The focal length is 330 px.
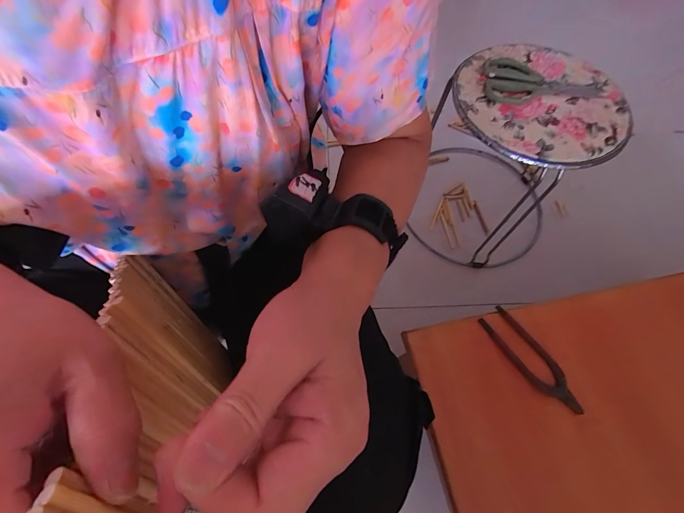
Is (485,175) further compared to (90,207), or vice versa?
(485,175)

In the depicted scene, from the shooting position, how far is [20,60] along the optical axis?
138 mm

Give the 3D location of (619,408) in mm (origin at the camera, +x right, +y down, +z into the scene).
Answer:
(370, 203, 439)

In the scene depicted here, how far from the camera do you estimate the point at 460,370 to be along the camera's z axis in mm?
415

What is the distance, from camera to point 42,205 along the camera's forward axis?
19.3 cm

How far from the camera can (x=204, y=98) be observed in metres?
0.185

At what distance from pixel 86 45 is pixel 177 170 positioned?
8.8 centimetres

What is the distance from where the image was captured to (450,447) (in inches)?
15.06

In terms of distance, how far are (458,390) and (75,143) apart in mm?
429

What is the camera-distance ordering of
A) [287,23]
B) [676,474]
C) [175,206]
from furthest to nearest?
1. [676,474]
2. [175,206]
3. [287,23]

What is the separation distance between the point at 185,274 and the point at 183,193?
0.127 metres

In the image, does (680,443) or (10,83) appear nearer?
(10,83)

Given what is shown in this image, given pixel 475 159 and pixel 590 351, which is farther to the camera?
pixel 475 159

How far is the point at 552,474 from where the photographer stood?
0.381 metres

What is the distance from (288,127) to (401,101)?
88 millimetres

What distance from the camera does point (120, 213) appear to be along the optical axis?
216 millimetres

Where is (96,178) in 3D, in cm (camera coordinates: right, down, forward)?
(-14.4, -4.6, 19.3)

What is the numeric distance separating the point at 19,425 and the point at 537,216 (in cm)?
93.3

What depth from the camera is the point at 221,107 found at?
198 mm

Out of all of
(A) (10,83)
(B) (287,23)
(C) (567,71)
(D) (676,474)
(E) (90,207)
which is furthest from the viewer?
(C) (567,71)

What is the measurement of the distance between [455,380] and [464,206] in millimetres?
538

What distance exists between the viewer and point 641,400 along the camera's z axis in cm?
43.5

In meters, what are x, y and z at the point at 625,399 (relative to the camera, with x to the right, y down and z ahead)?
(0.381, 0.192, 0.442)
